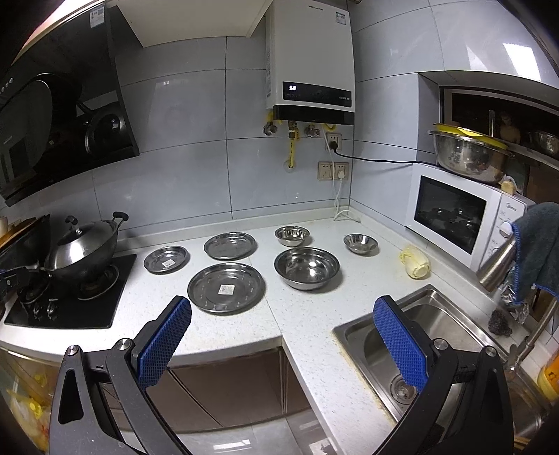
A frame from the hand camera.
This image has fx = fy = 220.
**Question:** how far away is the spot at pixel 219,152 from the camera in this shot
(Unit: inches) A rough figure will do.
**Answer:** Around 29 in.

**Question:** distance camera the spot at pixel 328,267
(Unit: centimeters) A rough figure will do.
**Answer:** Roughly 58 cm.

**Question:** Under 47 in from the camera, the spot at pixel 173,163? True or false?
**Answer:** True

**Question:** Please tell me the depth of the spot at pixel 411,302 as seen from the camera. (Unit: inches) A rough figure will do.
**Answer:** Roughly 19 in from the viewpoint.

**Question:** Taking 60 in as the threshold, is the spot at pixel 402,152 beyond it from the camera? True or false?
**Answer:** False

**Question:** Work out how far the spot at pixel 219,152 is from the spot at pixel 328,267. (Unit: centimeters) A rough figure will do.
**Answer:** About 56 cm, straight-line.

